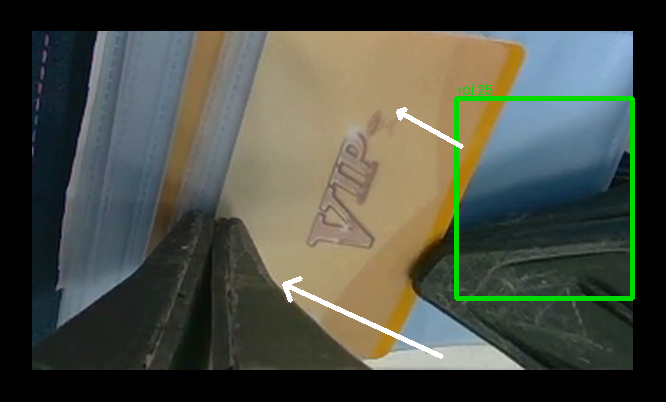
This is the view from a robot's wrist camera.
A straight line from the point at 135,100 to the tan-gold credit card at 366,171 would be 5.3 cm long.
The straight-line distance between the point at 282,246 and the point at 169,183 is 3.2 cm.
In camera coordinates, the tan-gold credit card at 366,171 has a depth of 15.9 cm.
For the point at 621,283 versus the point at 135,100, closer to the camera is the point at 135,100.
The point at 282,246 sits 16.2 cm from the camera.
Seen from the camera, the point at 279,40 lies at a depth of 13.1 cm.
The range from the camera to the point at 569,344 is 18.1 cm.
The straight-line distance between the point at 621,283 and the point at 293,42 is 9.4 cm.
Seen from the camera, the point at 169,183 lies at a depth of 14.0 cm.
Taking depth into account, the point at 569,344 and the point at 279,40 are 10.0 cm apart.
